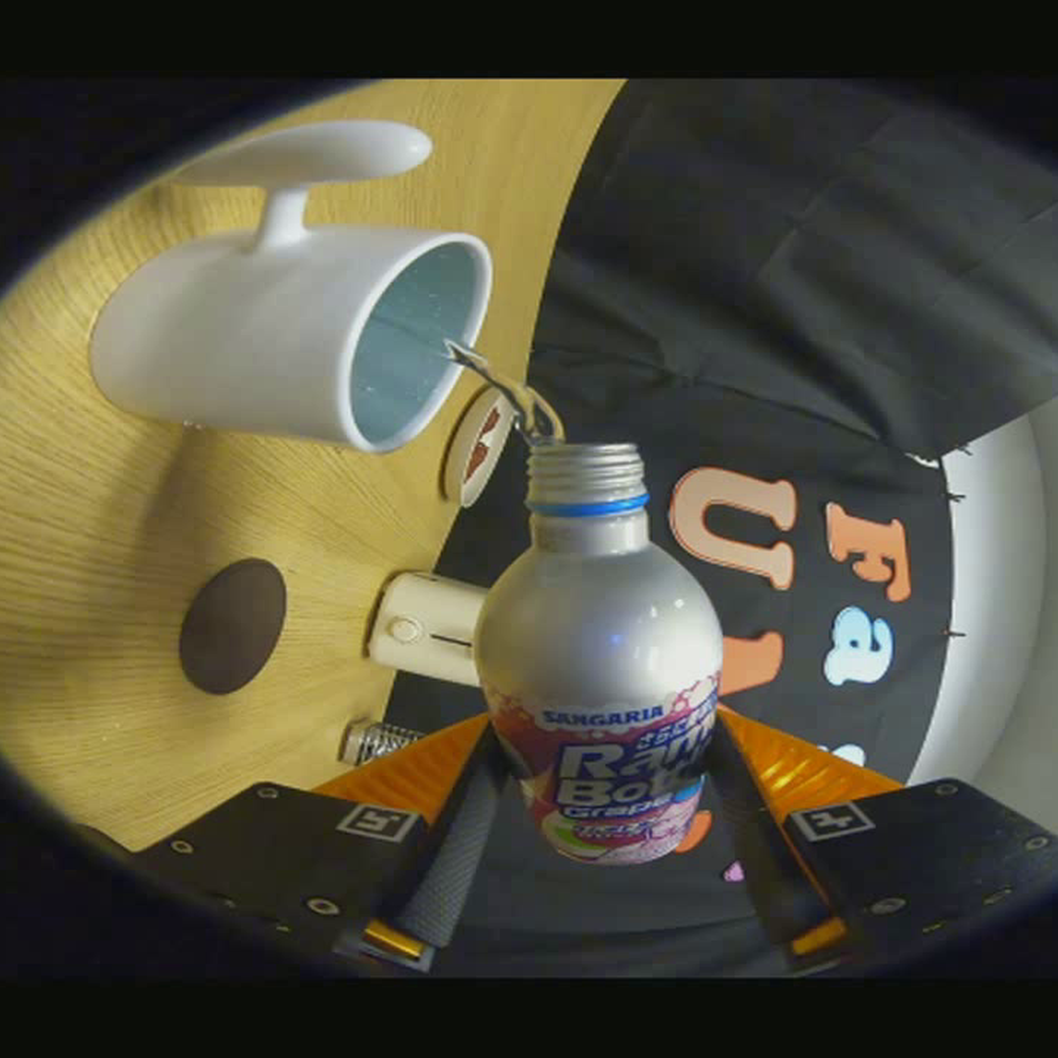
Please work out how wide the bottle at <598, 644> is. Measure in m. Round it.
Just about 0.06 m.
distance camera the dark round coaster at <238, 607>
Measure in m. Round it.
Maybe 0.23 m.
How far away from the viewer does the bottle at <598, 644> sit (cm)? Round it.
Its depth is about 10 cm.
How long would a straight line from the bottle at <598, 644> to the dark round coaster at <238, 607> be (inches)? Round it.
It comes to 10 in.
